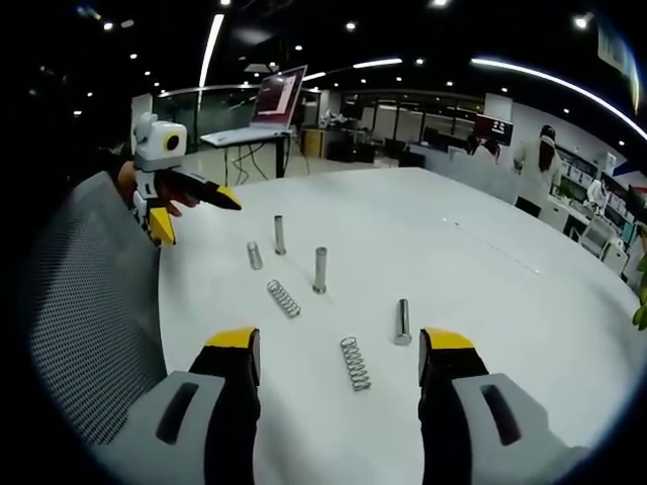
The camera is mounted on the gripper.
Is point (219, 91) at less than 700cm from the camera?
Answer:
yes
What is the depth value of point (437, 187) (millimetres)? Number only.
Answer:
777
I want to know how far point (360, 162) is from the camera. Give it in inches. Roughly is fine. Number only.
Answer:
184
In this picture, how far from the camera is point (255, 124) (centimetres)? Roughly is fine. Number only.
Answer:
79
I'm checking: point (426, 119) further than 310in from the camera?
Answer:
no
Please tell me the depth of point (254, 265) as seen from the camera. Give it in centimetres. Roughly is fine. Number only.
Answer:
28
